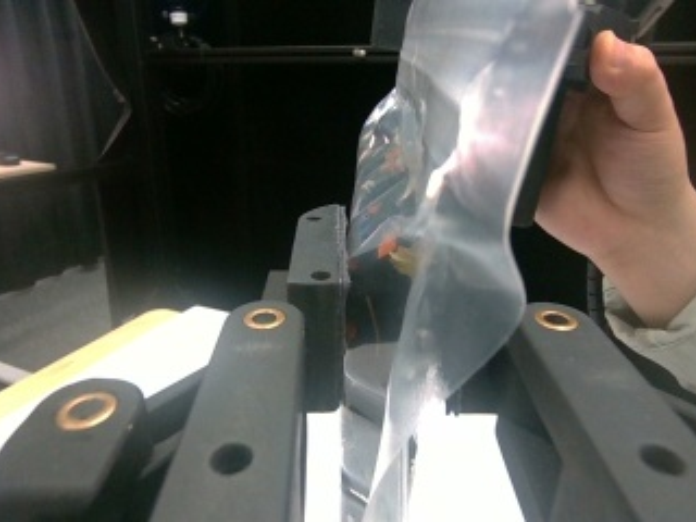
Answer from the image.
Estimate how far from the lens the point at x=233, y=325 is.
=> I'd estimate 7.7 centimetres.
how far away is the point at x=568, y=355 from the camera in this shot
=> Maybe 6.7 centimetres.
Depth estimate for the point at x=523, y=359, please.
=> Depth: 7.3 centimetres.
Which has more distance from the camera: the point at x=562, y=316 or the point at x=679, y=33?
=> The point at x=679, y=33, I'd say.
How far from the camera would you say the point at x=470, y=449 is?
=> Approximately 41.4 centimetres.
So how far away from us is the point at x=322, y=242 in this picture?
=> The point at x=322, y=242 sits about 10.0 centimetres away.
